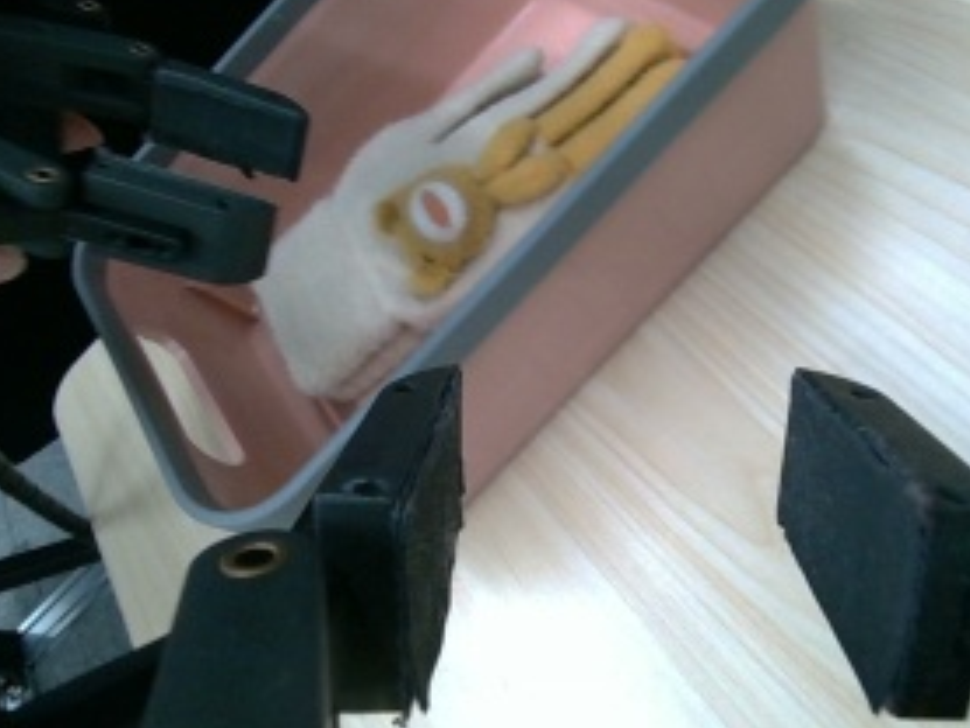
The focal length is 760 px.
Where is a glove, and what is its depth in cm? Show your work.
Position in the image: (453, 180)
Edge pixels: (285, 354), (609, 19)
Apparent span = √((609 − 285)² + (354 − 19)²) = 466 px
Physical span ≈ 18.9 cm
Distance = focal length × physical span ÷ apparent span = 760 × 18.9 ÷ 466 = 30.8 cm
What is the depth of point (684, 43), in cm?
32.7
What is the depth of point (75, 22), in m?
0.207
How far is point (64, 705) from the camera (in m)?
0.061
